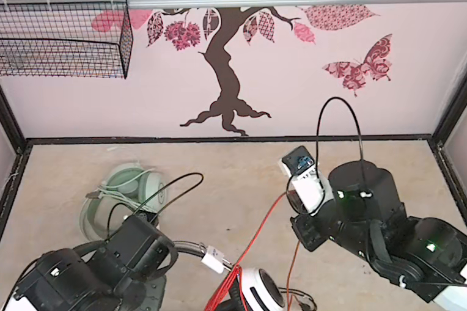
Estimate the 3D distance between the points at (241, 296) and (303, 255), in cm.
41.2
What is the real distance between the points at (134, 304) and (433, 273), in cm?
34.6
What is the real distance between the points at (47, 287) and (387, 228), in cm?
37.6
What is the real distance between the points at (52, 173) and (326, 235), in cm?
80.5
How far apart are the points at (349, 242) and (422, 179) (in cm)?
71.4
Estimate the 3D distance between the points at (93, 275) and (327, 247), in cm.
68.1
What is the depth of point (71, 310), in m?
0.43
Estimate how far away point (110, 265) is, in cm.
50.2
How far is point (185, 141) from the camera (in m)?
1.23
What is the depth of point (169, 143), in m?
1.23
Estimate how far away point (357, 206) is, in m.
0.51
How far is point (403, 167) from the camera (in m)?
1.18
